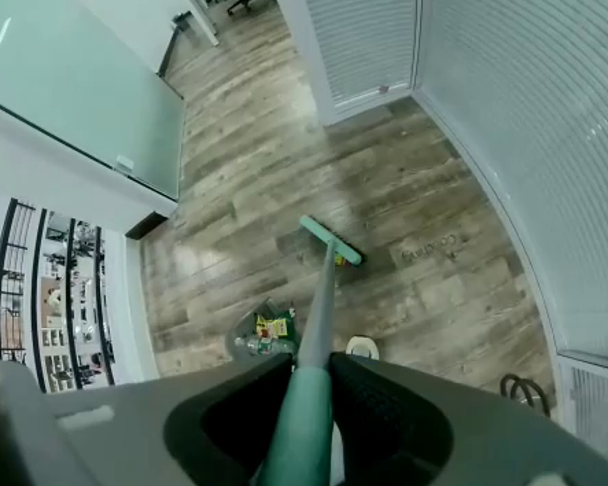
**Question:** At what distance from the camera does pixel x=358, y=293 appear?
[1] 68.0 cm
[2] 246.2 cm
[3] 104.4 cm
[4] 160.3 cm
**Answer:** [1] 68.0 cm

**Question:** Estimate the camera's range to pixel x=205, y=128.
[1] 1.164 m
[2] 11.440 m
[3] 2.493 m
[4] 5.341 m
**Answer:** [1] 1.164 m

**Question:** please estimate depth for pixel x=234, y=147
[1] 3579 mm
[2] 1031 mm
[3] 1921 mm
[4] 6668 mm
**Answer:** [2] 1031 mm

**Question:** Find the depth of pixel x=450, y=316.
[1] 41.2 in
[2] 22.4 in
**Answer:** [2] 22.4 in

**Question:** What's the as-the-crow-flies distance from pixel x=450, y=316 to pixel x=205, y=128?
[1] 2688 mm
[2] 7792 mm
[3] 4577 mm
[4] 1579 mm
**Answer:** [4] 1579 mm

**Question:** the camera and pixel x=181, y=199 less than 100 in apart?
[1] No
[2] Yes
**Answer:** [2] Yes

